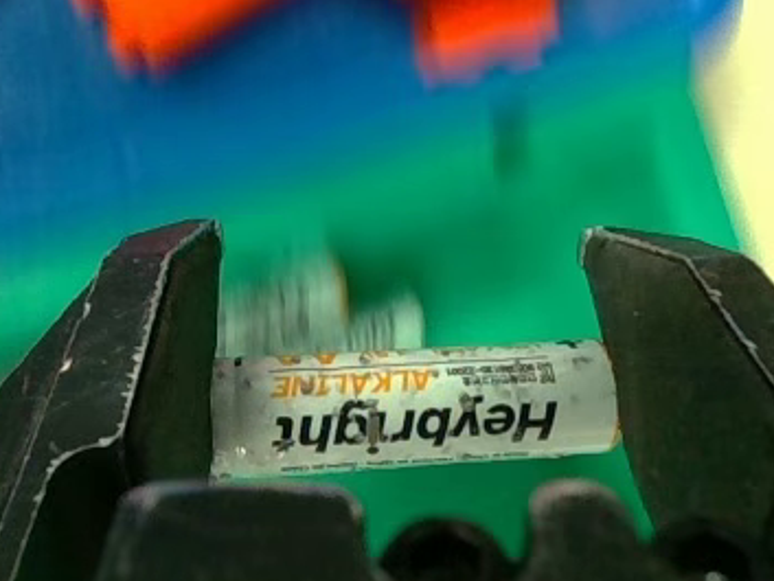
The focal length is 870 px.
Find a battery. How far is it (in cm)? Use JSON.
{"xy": [413, 406], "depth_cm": 9.9}
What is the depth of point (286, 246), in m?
0.154
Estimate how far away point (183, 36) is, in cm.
17.3
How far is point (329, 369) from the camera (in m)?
0.100
